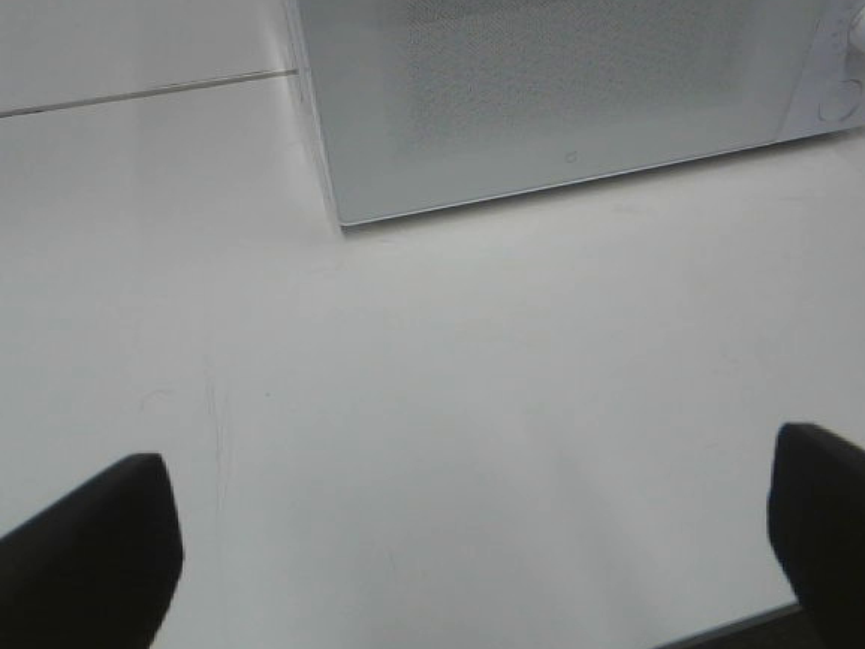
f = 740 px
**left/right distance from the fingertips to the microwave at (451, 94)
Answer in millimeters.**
left: 10 millimeters

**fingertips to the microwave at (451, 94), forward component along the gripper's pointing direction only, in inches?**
15.0 inches

